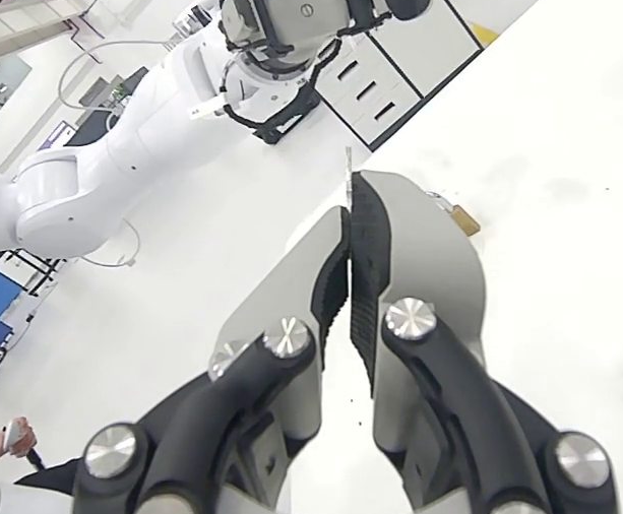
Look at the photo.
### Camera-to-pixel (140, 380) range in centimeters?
281.2 centimetres

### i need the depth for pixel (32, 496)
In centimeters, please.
48.1 centimetres

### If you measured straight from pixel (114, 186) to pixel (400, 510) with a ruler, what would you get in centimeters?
38.8 centimetres

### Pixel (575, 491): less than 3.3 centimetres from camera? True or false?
False

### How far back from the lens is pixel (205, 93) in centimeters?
44.6 centimetres

